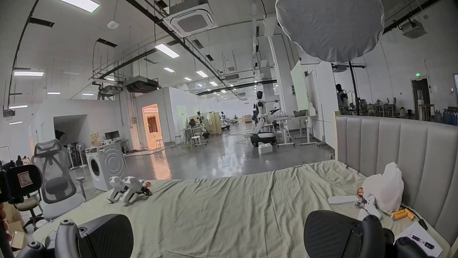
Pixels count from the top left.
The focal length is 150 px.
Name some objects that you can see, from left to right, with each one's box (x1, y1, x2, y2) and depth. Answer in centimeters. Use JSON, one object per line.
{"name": "white washing machine", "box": [86, 142, 127, 191], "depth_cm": 225.4}
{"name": "white robotic device", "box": [107, 176, 127, 203], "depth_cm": 99.1}
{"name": "white robotic device", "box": [120, 176, 152, 205], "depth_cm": 94.0}
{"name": "ceiling air conditioner", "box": [123, 76, 159, 94], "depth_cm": 640.1}
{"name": "humanoid robot", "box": [250, 91, 279, 147], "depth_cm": 410.8}
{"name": "ceiling air conditioner", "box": [331, 63, 348, 73], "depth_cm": 724.6}

